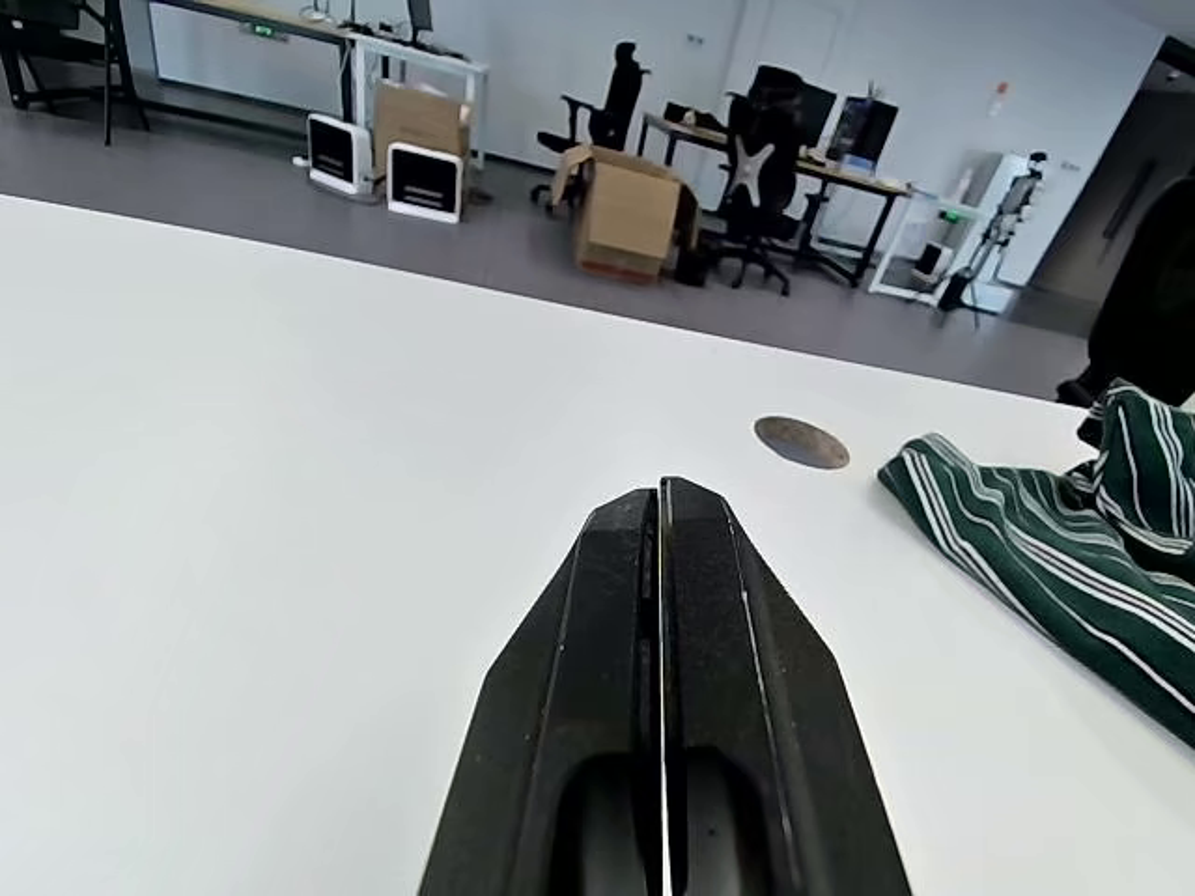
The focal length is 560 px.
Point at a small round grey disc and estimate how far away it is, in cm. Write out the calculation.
Position in the image: (801, 443)
Endpoints: (755, 427), (850, 459)
Apparent size = √((850 − 755)² + (459 − 427)²) = 100 px
Real size ≈ 6.1 cm
Depth = focal length × real size ÷ apparent size = 560 × 6.1 ÷ 100 = 34.2 cm
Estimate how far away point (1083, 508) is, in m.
0.326
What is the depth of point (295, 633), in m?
0.172
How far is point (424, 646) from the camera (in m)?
0.177
